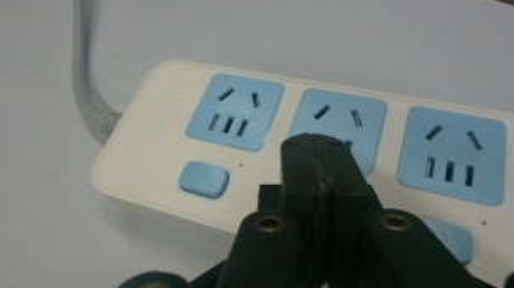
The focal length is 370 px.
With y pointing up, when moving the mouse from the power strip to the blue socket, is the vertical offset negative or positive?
positive

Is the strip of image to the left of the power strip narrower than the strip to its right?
yes

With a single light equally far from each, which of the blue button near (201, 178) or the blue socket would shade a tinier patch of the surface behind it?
the blue button

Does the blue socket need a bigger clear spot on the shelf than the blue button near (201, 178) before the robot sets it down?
yes

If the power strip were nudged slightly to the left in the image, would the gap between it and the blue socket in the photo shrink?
no

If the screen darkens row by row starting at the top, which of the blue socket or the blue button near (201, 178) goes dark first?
the blue socket

